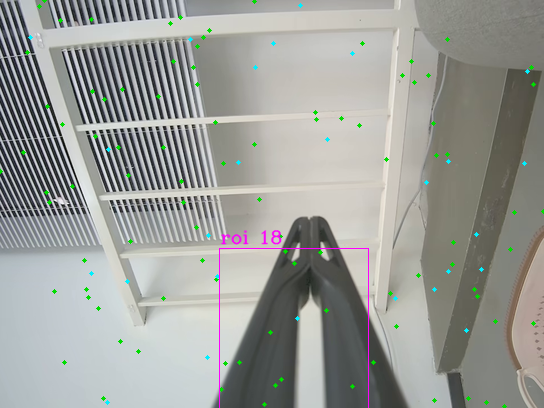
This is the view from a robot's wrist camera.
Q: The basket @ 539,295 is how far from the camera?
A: 397 mm
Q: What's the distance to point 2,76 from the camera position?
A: 855 mm
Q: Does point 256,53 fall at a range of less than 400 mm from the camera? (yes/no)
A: no
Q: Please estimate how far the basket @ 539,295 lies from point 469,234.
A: 257 mm
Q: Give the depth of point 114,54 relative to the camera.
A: 736 mm
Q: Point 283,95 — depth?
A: 910 mm
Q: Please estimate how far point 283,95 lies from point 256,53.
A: 149 mm
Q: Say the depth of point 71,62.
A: 746 mm
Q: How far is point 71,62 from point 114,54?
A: 116 mm
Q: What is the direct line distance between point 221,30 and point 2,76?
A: 716 mm
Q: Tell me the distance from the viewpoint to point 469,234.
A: 636 mm
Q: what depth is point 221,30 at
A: 639 mm
